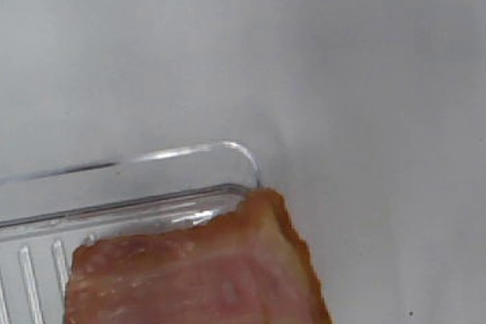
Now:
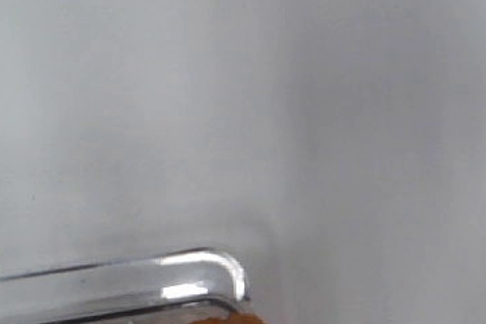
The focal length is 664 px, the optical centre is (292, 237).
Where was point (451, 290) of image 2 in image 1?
[445, 191]
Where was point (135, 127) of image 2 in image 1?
[155, 45]
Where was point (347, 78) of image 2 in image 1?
out of view
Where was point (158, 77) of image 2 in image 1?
out of view
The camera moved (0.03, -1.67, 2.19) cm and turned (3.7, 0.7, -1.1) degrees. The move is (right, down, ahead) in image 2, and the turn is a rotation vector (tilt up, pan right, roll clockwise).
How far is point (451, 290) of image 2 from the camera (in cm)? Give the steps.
In image 1: (445, 191)
Lens distortion: small
Without the rotation = (445, 191) rotated by (-3.7, -0.7, 1.1) degrees = (437, 237)
Shift in y = 237 - 290 = -53 px
Pixels from centre = 237 - 237 = 0 px
Depth = (focal length × move down - pixels from centre × move ahead) / shift = (664 × (-1.67) - 0 × 2.19) / (-53) = (-1108.88 - 0) / (-53) = -1108.88 / (-53) = 20.9 cm
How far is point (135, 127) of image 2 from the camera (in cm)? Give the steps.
In image 1: (155, 45)
Lens distortion: small
Without the rotation = (155, 45) rotated by (-3.7, -0.7, 1.1) degrees = (152, 88)
Shift in y = 88 - 127 = -39 px
Pixels from centre = 88 - 237 = -149 px
Depth = (focal length × move down - pixels from centre × move ahead) / shift = (664 × (-1.67) - (-149) × 2.19) / (-39) = (-1108.88 - (-326.31)) / (-39) = -782.57 / (-39) = 20.1 cm
